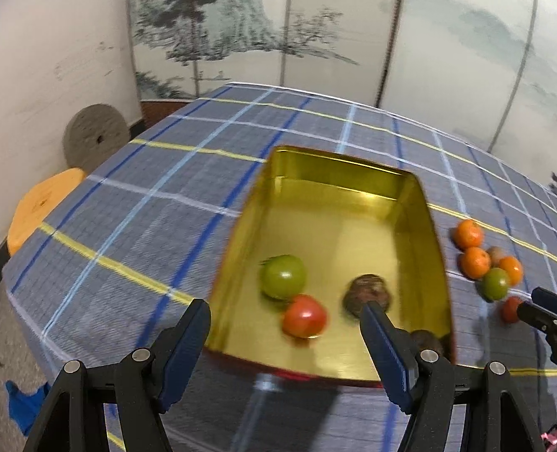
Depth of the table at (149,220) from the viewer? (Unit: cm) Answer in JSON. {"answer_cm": 26.5}
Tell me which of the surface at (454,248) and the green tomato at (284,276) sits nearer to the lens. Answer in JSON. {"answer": "green tomato at (284,276)"}
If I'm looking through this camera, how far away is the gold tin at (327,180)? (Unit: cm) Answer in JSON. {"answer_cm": 31.0}
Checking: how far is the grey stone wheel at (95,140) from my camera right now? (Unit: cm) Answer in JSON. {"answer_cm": 115.4}
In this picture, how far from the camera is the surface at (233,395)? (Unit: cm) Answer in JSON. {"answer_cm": 15.3}
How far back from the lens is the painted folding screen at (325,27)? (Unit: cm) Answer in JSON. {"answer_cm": 77.8}
